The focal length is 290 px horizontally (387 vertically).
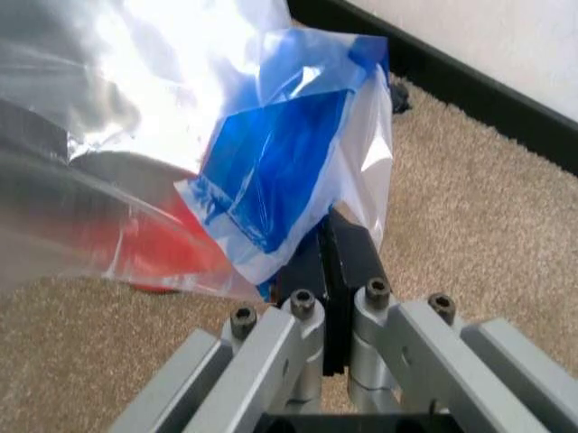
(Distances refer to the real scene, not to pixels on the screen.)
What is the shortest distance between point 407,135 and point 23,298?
471mm

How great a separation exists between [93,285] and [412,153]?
399mm

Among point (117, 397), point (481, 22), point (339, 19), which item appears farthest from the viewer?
point (339, 19)

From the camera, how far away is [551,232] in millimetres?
362

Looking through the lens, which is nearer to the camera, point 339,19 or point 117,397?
point 117,397

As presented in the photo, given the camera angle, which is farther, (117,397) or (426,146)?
(426,146)

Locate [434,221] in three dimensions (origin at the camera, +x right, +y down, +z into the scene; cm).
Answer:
(18.3, 0.3, 35.7)

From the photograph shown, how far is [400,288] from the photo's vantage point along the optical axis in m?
0.33

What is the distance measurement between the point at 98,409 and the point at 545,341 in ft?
1.52

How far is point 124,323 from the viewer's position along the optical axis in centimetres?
29.8

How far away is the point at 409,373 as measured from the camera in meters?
0.07

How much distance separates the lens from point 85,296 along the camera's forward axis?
304mm

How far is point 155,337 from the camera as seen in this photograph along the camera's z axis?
295mm

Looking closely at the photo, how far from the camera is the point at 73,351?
286mm

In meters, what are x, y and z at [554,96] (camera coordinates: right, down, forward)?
(0.327, -0.112, 0.352)

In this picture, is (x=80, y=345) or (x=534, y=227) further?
(x=534, y=227)

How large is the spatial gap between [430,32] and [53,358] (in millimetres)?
510

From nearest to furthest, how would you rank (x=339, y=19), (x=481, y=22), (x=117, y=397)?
(x=117, y=397) → (x=481, y=22) → (x=339, y=19)

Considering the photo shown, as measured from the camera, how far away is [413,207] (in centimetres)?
36.2

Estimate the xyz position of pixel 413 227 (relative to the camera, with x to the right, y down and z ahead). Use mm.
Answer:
(154, 8, 352)

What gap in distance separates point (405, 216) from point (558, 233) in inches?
7.79

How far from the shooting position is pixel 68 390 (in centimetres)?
27.5

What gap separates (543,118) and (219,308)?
437 mm
